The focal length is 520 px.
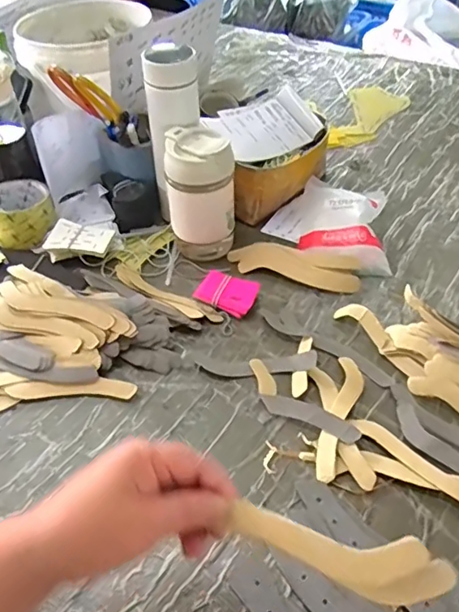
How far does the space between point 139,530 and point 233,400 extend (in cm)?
23.9

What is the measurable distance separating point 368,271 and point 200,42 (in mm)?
500

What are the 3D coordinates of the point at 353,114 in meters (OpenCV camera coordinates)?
(0.228, -0.350, 0.961)

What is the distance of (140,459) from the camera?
32.0cm

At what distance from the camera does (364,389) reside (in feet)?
1.776

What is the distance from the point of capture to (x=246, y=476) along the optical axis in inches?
18.87

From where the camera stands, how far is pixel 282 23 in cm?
159.7

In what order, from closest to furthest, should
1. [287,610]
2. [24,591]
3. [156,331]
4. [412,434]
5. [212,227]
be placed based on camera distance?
[24,591] → [287,610] → [412,434] → [156,331] → [212,227]

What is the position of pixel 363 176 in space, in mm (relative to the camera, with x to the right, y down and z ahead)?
(211, -203, 824)

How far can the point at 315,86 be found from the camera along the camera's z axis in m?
1.047

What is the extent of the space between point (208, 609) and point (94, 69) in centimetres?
67.7

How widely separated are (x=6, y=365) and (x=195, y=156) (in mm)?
311

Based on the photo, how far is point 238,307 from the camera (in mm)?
616

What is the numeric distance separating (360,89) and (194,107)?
52.2 cm

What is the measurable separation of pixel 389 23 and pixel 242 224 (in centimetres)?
110.2

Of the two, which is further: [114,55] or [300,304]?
[114,55]

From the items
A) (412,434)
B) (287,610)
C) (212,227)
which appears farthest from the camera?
(212,227)

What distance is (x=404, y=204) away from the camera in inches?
30.29

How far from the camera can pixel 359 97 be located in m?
1.005

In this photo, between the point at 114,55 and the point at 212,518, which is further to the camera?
the point at 114,55

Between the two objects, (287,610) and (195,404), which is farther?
(195,404)

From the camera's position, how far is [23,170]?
75.5cm

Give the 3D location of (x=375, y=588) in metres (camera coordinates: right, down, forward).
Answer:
(0.079, 0.153, 0.287)
